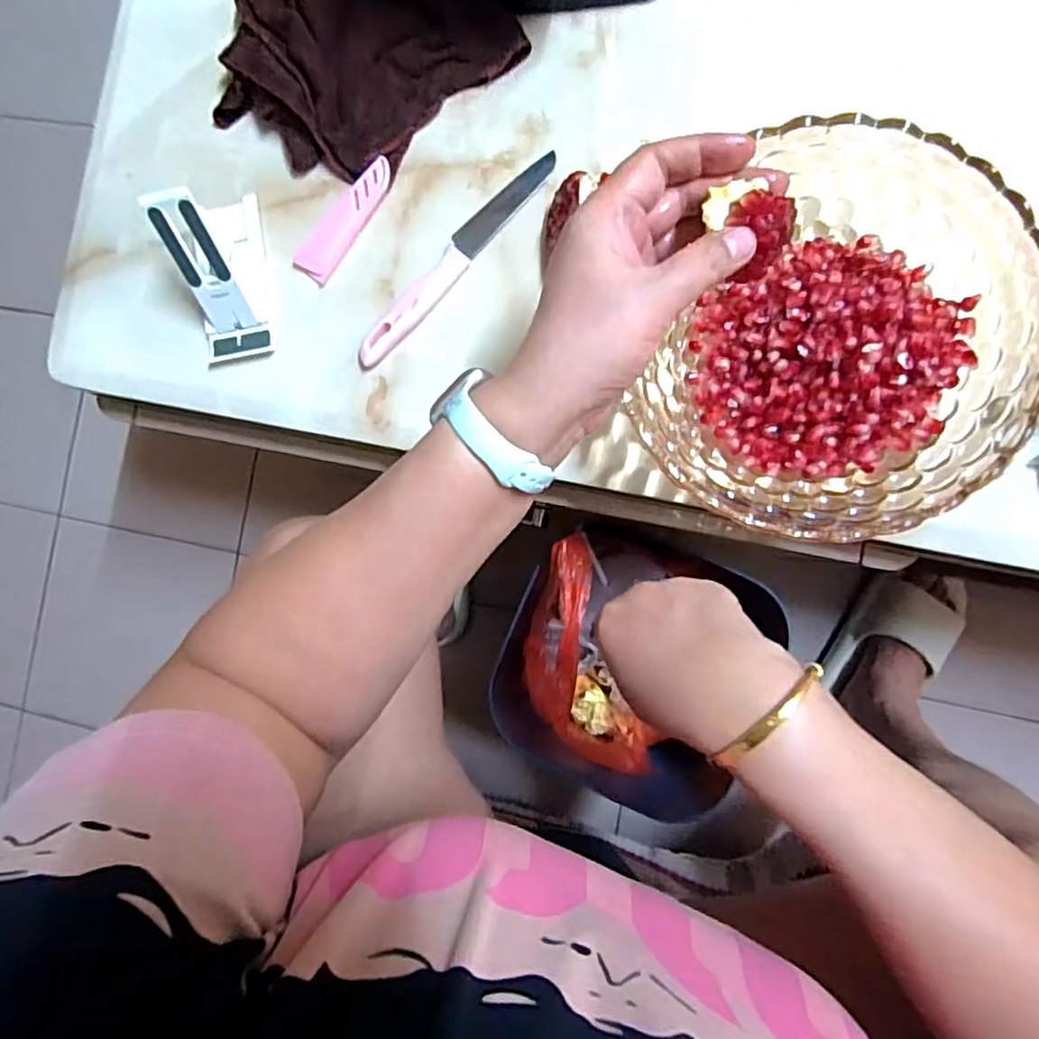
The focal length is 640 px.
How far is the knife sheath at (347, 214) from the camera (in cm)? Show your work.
Edges: (387, 160), (305, 275)
Actual size across the view ≈ 10.2 cm
Apparent size = √((387 − 305)² + (275 − 160)²) = 141 px
Distance = focal length × actual size / apparent size = 640 × 10.2 / 141 = 46.3 cm
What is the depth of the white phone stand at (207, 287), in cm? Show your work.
Edges: (175, 188), (248, 358)
Actual size across the view ≈ 12.7 cm
Apparent size = √((248 − 175)² + (358 − 188)²) = 185 px
Distance = focal length × actual size / apparent size = 640 × 12.7 / 185 = 43.9 cm
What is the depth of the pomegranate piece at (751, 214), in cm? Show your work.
Edges: (746, 179), (746, 282)
Actual size across the view ≈ 4.8 cm
Apparent size = 282 − 179 = 103 px
Distance = focal length × actual size / apparent size = 640 × 4.8 / 103 = 29.8 cm
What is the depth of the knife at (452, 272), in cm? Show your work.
Edges: (549, 152), (360, 367)
Actual size across the view ≈ 20.0 cm
Apparent size = √((549 − 360)² + (367 − 152)²) = 286 px
Distance = focal length × actual size / apparent size = 640 × 20.0 / 286 = 44.8 cm
